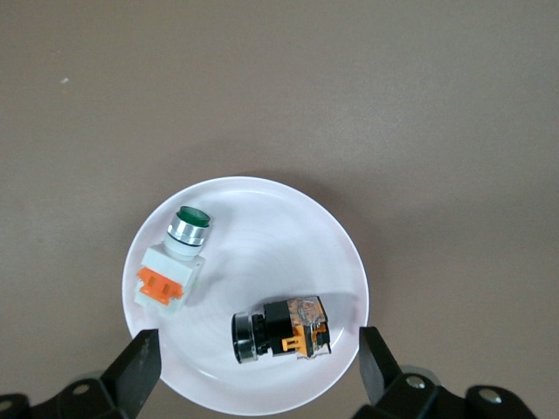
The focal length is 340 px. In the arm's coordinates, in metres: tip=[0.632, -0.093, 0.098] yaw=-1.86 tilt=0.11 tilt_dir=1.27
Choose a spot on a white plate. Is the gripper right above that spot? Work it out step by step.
White plate: at (274, 246)
Spot straight below the gripper: (280, 273)
Offset right in the image ≈ -0.003 m
Offset up in the image ≈ 0.022 m
Image right, in the arm's axes = (cos(yaw), sin(yaw)) = (cos(-1.86), sin(-1.86)) = (-0.285, -0.958)
Image up, in the arm's axes = (-sin(yaw), cos(yaw)) = (0.958, -0.285)
Move = offset right × image right + offset up × image up = -0.003 × (-0.285, -0.958) + 0.022 × (0.958, -0.285) = (0.022, -0.003) m
Target = tip + move = (0.632, -0.093) + (0.022, -0.003) = (0.654, -0.096) m
Distance to move = √(0.022² + (-0.003)²) = 0.022 m
Lined up (within 0.02 m)? 0.022 ≥ 0.02, so no
